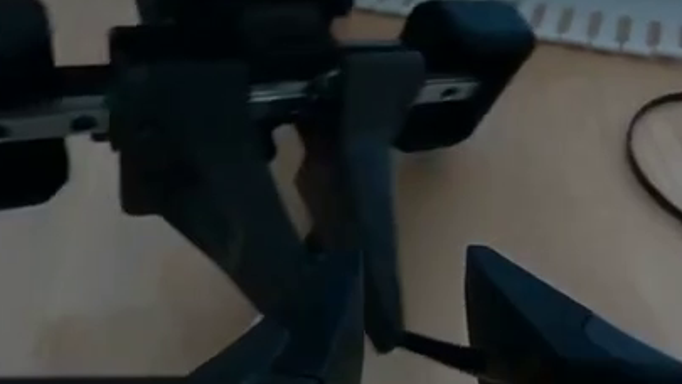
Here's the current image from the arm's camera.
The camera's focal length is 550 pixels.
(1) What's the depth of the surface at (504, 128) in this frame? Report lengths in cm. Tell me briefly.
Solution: From the viewpoint of this photo, the surface at (504, 128) is 24 centimetres away.
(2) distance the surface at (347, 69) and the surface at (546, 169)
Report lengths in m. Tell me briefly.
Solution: The distance separating the surface at (347, 69) and the surface at (546, 169) is roughly 0.10 metres.
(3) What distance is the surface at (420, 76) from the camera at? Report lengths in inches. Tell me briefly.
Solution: The range from the camera to the surface at (420, 76) is 7 inches.
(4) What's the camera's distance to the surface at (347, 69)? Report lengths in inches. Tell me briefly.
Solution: The range from the camera to the surface at (347, 69) is 7 inches.
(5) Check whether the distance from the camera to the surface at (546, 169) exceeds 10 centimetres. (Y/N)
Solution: Y.
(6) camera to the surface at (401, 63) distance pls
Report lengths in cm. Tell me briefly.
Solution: The surface at (401, 63) lies at roughly 17 centimetres from the camera.
